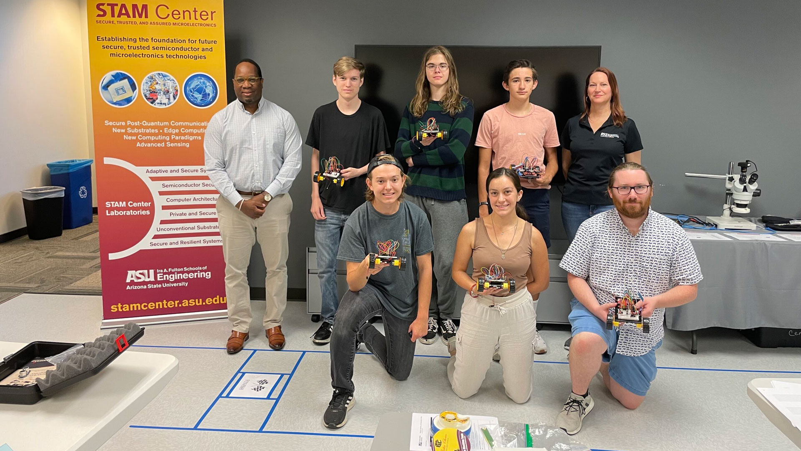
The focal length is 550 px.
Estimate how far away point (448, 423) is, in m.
1.475
